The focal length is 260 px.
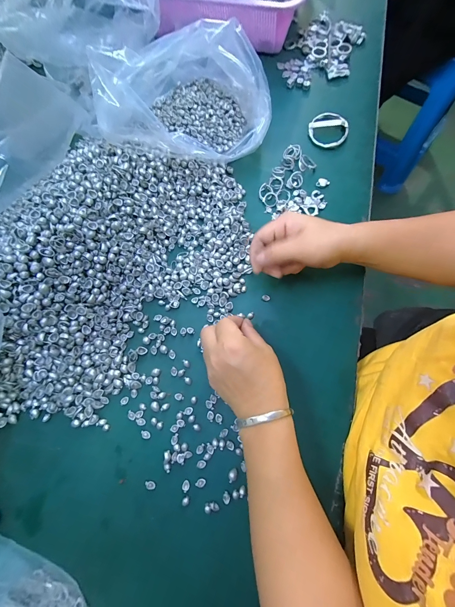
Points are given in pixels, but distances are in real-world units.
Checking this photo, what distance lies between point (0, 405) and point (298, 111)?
596 mm

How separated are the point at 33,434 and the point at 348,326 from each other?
0.402 meters

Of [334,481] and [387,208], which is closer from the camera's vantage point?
[334,481]

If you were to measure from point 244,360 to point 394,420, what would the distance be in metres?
0.132

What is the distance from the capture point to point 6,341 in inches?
11.79

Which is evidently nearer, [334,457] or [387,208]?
[334,457]

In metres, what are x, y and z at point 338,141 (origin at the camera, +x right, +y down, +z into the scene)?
(0.168, -0.247, 0.398)

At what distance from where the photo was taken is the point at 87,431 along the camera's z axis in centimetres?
30.9

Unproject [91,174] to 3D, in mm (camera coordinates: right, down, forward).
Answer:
(-175, -167, 339)

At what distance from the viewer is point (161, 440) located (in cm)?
30.0

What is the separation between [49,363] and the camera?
310mm

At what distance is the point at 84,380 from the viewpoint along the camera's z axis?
1.029 ft

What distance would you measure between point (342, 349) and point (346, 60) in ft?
1.594

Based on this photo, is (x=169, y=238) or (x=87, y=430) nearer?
(x=87, y=430)

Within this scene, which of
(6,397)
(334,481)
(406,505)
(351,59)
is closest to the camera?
(406,505)

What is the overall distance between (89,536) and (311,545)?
0.772 feet

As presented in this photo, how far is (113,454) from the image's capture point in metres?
0.301

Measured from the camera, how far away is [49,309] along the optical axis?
308 millimetres

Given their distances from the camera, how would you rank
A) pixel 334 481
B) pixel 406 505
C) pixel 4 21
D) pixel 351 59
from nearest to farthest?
1. pixel 406 505
2. pixel 334 481
3. pixel 4 21
4. pixel 351 59

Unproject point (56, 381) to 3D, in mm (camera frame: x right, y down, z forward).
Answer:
(-203, 93, 311)

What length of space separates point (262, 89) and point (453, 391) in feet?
1.382

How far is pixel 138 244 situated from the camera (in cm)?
35.4

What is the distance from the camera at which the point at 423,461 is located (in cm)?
18.8
